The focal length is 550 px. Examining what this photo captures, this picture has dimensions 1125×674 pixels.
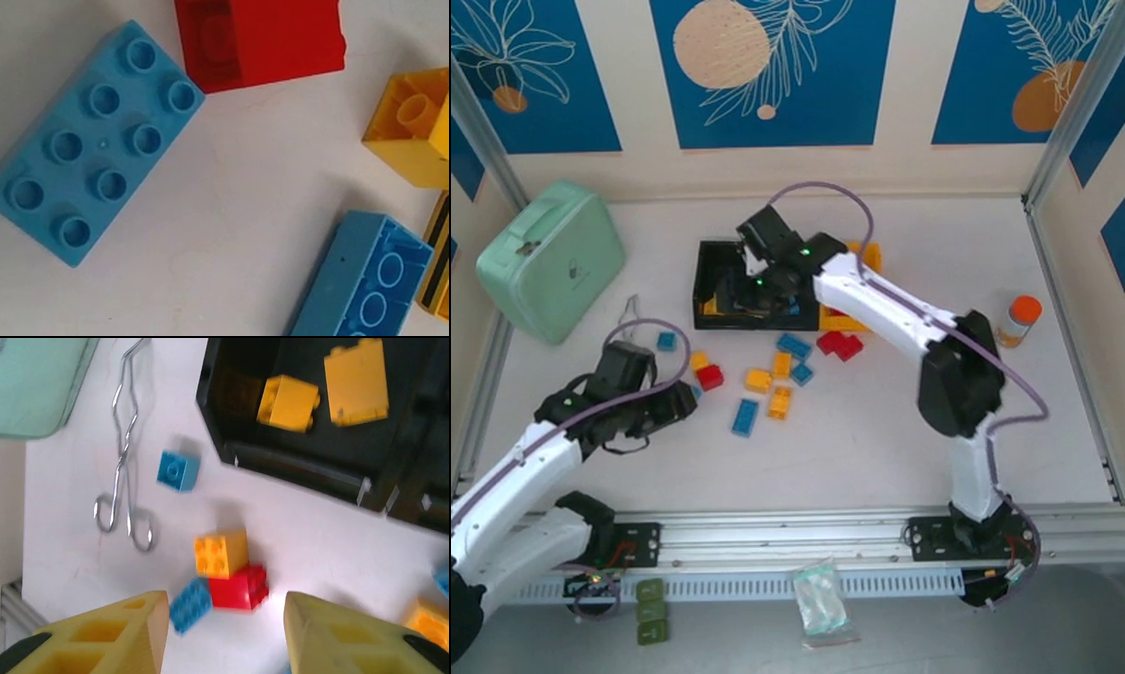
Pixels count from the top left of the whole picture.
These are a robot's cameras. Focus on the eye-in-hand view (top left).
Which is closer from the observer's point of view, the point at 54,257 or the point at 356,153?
the point at 54,257

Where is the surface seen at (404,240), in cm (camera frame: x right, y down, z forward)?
(6.7, 2.8, 21.1)

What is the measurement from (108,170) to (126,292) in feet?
0.16

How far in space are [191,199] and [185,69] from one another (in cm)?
4.3

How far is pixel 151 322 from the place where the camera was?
6.95 inches

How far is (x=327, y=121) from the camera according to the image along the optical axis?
0.21 metres

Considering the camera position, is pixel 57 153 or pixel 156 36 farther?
pixel 156 36

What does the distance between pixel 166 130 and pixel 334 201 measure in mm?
88

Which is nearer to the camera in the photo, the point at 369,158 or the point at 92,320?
the point at 92,320

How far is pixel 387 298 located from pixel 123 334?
0.10 metres

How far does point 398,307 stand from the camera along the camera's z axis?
20.8 centimetres

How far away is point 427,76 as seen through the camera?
0.712 feet

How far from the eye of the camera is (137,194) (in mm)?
173

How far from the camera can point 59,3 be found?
158 mm

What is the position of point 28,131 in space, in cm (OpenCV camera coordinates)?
(-5.4, -1.0, 14.6)

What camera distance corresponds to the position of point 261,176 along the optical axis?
0.20 meters

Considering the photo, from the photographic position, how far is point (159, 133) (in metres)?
0.15

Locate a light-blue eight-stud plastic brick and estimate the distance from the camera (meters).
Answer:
(93, 141), 0.144 meters

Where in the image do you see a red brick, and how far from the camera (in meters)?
[261,25], 0.158 meters
